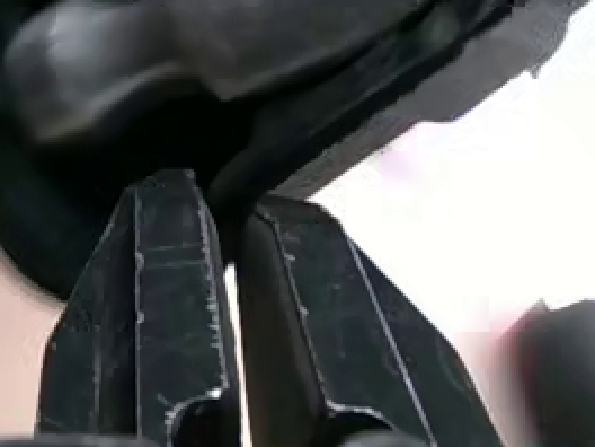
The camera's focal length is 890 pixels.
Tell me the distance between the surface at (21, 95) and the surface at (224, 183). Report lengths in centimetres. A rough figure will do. About 5 cm.
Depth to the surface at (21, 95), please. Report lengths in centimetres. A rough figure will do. About 14 cm.
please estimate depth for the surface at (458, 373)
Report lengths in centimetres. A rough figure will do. About 7 cm.
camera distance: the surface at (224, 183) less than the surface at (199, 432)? Nope.
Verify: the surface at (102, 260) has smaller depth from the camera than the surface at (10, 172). Yep.
